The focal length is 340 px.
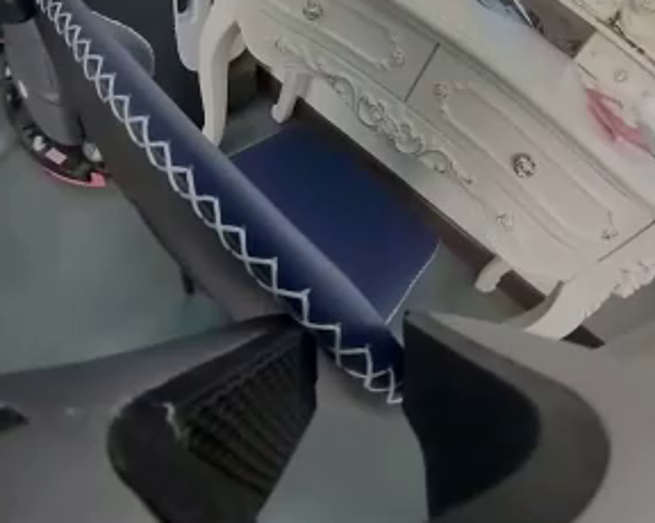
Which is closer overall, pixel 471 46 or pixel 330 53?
pixel 471 46

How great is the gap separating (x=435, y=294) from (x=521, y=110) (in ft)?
2.659

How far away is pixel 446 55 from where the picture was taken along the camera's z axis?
15.61 inches

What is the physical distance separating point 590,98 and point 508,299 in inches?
36.27

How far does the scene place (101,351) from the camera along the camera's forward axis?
0.777 metres

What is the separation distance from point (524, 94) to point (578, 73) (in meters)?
0.241

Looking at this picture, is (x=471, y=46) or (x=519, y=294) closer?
(x=471, y=46)

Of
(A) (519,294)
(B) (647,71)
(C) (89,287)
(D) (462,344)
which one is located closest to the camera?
(D) (462,344)

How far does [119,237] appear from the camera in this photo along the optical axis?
0.879 meters

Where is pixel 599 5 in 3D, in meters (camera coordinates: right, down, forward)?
(0.564, -0.483, 0.443)

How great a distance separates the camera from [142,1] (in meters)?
0.589

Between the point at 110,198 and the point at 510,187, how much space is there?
99.3cm

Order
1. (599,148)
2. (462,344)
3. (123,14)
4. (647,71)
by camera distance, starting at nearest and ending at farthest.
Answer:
(462,344) < (599,148) < (647,71) < (123,14)

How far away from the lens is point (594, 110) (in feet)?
1.189

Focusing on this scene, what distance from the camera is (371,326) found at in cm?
10.9

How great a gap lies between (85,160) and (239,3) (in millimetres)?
612

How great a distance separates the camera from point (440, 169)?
1.720ft

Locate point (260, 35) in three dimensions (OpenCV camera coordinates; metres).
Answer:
(-0.136, -0.411, 0.542)

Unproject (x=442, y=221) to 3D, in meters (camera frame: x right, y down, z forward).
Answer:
(0.398, -0.126, 1.159)

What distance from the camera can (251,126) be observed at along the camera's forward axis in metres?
1.201

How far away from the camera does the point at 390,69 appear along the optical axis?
0.465 metres

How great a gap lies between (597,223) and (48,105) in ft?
3.712

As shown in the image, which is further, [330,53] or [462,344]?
[330,53]
